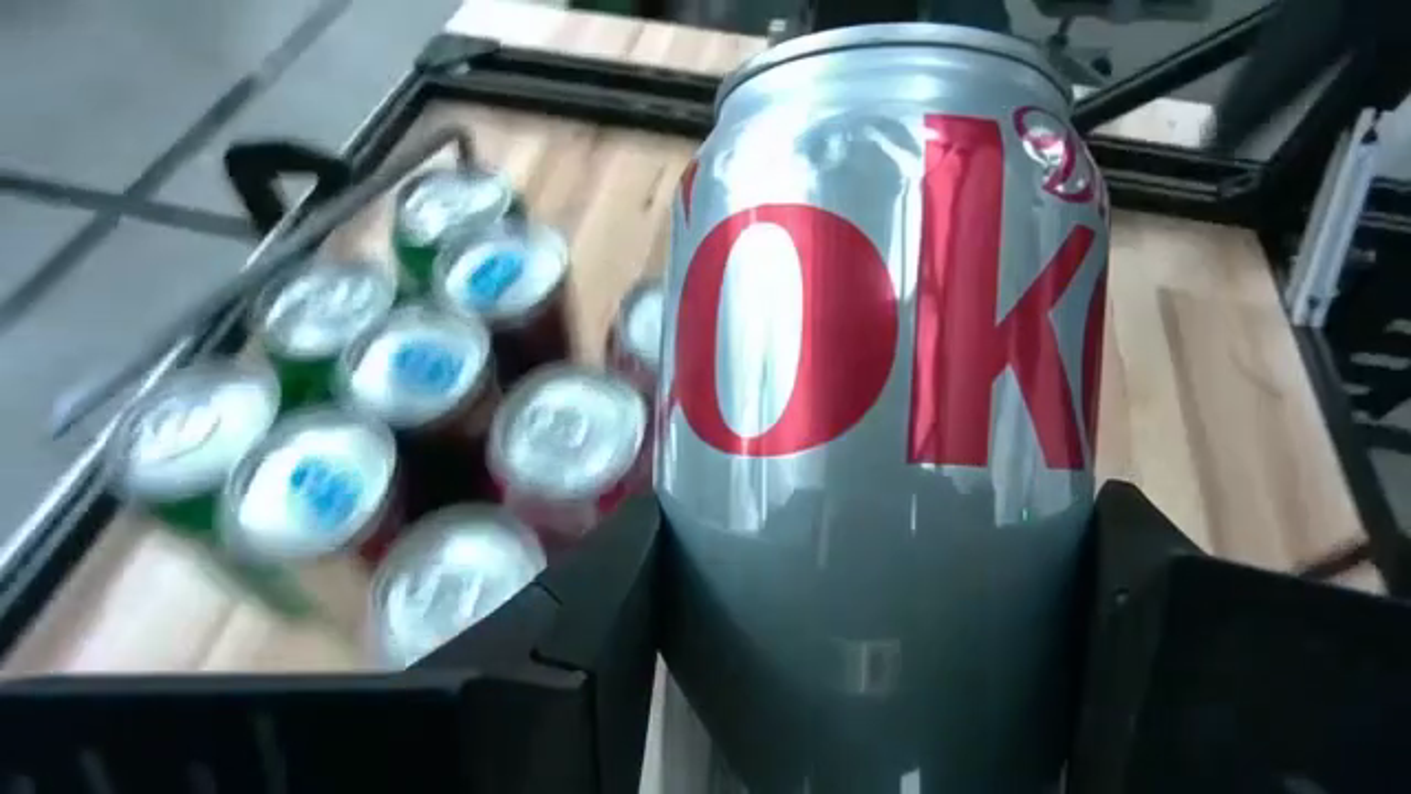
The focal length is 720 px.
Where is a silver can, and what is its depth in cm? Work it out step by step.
Position in the image: (565, 455)
Endpoints: (503, 497), (636, 391)
Size in the image = sqrt((636 - 503)^2 + (497 - 391)^2) = 170 px
True size ≈ 6.1 cm
Depth = focal length * true size / size in the image = 720 * 6.1 / 170 = 25.8 cm
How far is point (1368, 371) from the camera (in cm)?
57.1
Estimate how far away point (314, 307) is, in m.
0.285
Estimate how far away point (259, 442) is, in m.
0.238
